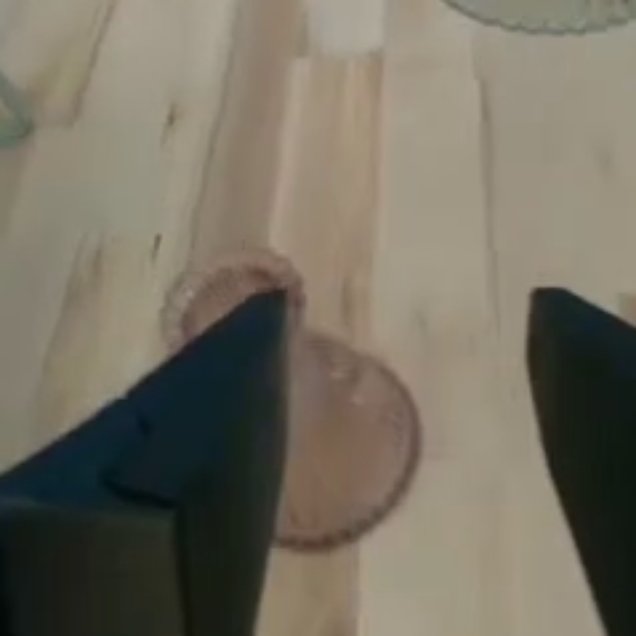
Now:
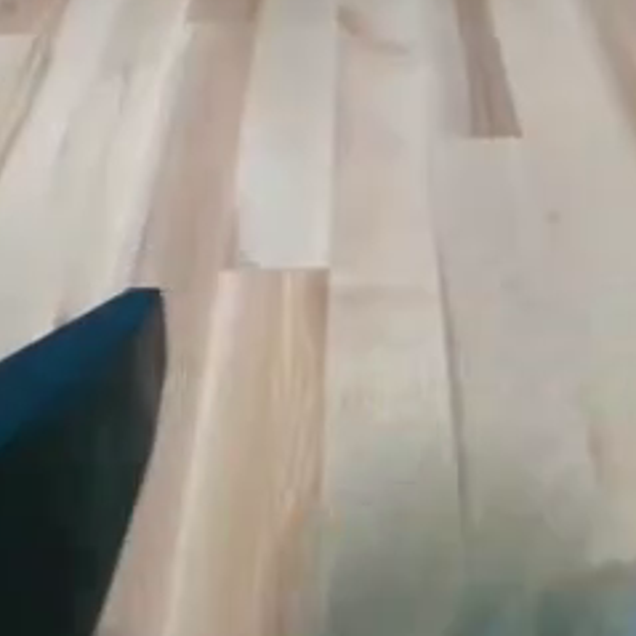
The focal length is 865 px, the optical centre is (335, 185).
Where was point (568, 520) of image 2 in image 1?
[572, 206]
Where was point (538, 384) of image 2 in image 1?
[556, 112]
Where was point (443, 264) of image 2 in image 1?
[479, 30]
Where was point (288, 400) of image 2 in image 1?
[350, 145]
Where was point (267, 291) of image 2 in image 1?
[334, 74]
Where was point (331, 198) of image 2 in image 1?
out of view
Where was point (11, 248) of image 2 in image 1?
[130, 63]
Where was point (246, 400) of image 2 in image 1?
[317, 149]
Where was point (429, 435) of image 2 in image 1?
[463, 158]
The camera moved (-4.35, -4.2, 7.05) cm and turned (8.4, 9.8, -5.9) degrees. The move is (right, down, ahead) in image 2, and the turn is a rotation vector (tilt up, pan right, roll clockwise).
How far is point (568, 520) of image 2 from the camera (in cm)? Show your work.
In image 1: (572, 206)
Lens distortion: small
Without the rotation = (572, 206) rotated by (-8.4, -9.8, 5.9) degrees = (411, 348)
Parallax in y = 348 - 520 = -172 px
Pixels from centre = 348 - 185 = 163 px
Depth = (focal length * move down - pixels from centre * move ahead) / parallax = (865 * (-4.2) - 163 * 7.05) / (-172) = (-3633 - 1149.15) / (-172) = -4782.15 / (-172) = 27.8 cm
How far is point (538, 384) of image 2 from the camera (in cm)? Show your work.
In image 1: (556, 112)
Lens distortion: small
Without the rotation = (556, 112) rotated by (-8.4, -9.8, 5.9) degrees = (403, 254)
Parallax in x = 403 - 538 = -135 px
Pixels from centre = 403 - 335 = 68 px
Depth = (focal length * move right - pixels from centre * move ahead) / parallax = (865 * (-4.35) - 68 * 7.05) / (-135) = (-3762.75 - 479.4) / (-135) = -4242.15 / (-135) = 31.4 cm
